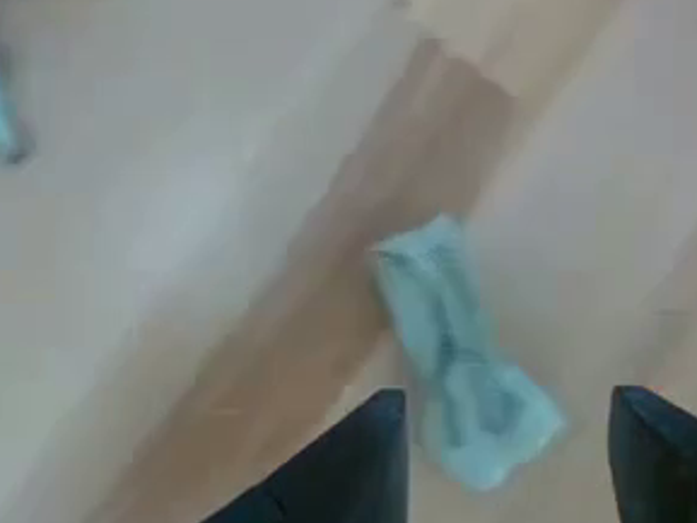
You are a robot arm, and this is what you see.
The distance from the camera to the crumpled packet at (464,355) comes out to 16.3cm.
Going straight from the surface at (367,124) to the crumpled packet at (464,355) covers 5.3cm.
The range offset of the surface at (567,189) beyond the surface at (649,476) is 8.3cm.
When the surface at (372,490) and the surface at (15,107) are compared by camera distance, the farther is the surface at (15,107).
Looking through the camera, the surface at (367,124) is about 16.8cm away.
